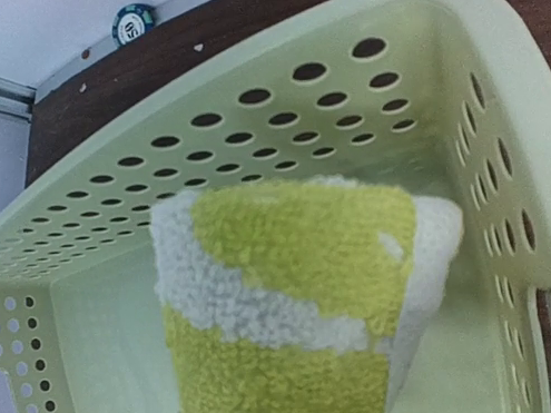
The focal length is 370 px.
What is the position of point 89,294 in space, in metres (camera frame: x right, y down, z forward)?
(-0.118, 0.054, 0.213)

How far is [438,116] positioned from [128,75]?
0.669ft

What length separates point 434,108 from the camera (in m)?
0.109

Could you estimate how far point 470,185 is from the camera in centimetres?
10.5

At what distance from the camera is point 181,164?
0.399 feet

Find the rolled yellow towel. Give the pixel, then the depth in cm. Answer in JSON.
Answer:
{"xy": [288, 331], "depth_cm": 4.6}

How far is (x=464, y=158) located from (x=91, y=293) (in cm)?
21.6

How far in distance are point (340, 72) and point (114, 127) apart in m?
0.064

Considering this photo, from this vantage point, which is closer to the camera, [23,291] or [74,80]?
[23,291]

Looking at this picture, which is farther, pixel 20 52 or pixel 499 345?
pixel 20 52

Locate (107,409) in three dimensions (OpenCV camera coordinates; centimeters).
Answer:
(-11.0, 12.8, 20.0)

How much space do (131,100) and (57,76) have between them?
15.8 cm

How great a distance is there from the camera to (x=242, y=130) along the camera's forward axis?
109 millimetres

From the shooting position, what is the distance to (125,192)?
0.132m

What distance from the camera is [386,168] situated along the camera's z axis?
0.140 meters

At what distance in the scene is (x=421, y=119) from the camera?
0.115 metres

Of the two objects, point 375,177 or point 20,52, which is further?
point 20,52

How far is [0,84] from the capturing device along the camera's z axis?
0.304 meters

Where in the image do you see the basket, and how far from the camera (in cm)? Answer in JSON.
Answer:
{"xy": [256, 108], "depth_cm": 9.9}
